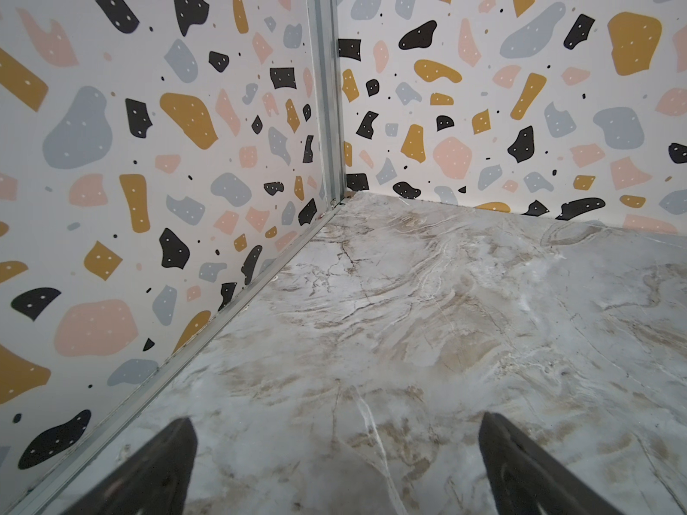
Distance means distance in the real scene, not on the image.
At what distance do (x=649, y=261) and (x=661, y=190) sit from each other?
0.389 feet

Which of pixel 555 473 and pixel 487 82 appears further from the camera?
pixel 487 82

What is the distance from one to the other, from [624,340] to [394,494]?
0.751ft

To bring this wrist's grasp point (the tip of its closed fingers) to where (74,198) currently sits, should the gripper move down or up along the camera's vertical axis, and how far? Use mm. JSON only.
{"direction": "up", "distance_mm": 98}

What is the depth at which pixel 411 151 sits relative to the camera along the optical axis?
0.485 metres

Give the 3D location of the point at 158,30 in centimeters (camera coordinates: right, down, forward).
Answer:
(-16.5, -18.9, 26.6)

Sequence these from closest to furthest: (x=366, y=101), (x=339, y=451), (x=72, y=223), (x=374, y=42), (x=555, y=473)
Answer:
(x=555, y=473), (x=339, y=451), (x=72, y=223), (x=374, y=42), (x=366, y=101)

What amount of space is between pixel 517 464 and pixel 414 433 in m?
0.139

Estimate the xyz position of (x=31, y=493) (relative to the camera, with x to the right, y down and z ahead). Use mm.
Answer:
(-252, 178, 222)

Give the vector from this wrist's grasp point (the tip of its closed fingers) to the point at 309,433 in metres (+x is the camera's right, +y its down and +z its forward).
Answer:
(-0.022, 0.062, 0.109)

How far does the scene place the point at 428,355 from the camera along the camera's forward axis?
0.245 meters

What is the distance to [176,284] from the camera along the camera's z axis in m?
0.315

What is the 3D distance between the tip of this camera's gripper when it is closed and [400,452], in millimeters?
122

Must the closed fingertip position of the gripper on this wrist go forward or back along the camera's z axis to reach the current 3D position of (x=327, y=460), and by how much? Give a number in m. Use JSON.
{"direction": "forward", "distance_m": 0.094}

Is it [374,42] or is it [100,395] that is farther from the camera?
[374,42]

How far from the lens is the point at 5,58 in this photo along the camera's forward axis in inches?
7.55

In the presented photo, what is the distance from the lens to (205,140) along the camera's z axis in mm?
321

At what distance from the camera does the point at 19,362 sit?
211 mm

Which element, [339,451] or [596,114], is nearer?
[339,451]

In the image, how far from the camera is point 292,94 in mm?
427

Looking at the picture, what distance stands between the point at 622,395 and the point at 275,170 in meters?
0.425

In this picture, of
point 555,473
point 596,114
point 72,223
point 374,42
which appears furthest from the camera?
point 374,42

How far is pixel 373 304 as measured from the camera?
11.70 inches

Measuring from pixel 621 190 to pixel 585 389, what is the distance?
12.31 inches

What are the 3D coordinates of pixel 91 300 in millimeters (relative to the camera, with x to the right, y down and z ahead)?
(-219, 35, 248)

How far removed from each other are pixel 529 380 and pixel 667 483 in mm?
80

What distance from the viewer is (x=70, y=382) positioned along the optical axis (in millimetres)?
240
